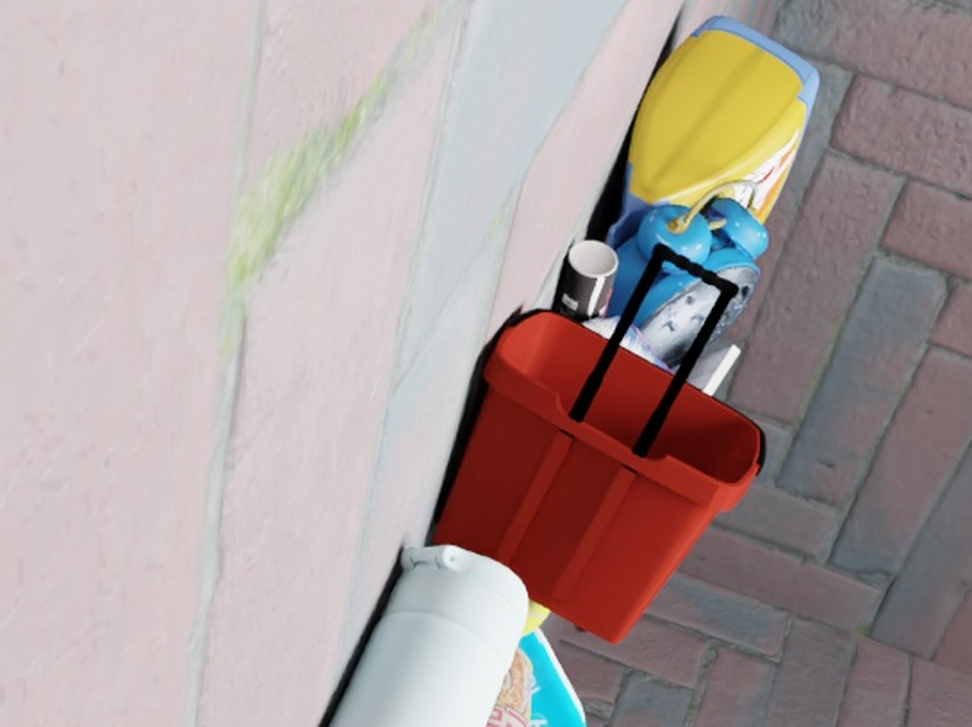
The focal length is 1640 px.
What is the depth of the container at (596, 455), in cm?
82.3
